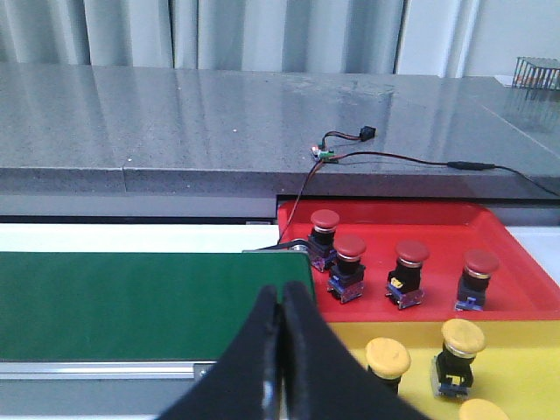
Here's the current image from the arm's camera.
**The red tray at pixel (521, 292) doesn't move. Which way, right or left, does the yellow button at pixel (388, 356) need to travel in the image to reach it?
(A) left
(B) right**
(B)

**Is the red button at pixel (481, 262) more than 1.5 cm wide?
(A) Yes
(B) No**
(A)

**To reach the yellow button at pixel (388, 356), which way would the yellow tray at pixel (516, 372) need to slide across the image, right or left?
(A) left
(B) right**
(A)

